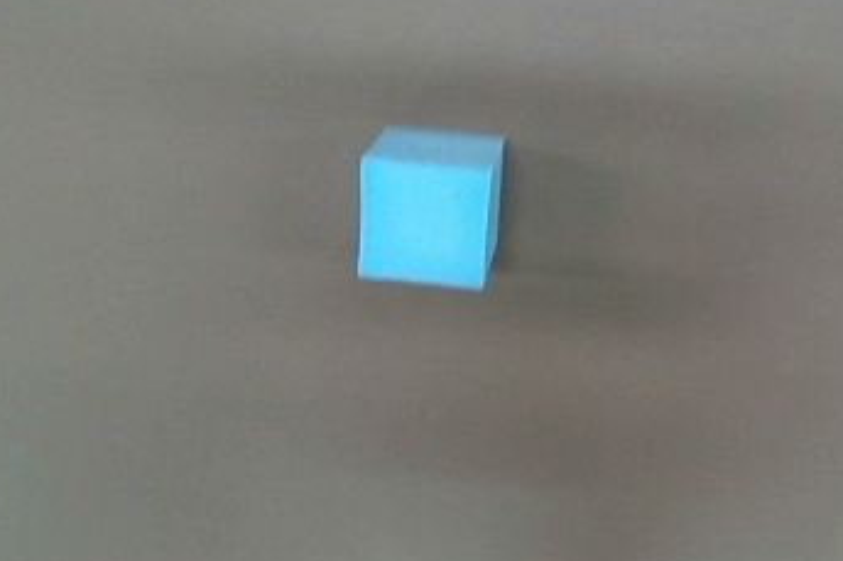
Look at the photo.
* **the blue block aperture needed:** 6 centimeters
